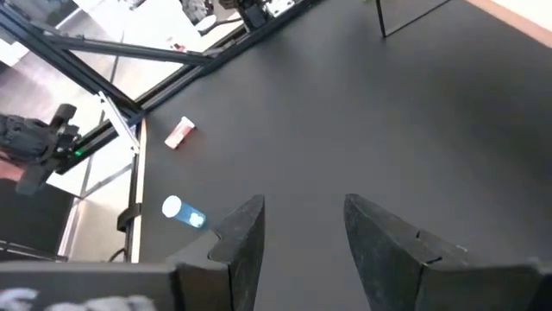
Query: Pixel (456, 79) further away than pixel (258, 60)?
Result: Nope.
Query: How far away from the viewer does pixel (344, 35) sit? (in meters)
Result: Close to 0.481 meters.
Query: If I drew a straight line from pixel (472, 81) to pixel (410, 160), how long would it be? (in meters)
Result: Best guess: 0.125 meters.
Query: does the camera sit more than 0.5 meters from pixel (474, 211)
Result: Nope.
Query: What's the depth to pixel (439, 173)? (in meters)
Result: Its depth is about 0.293 meters.
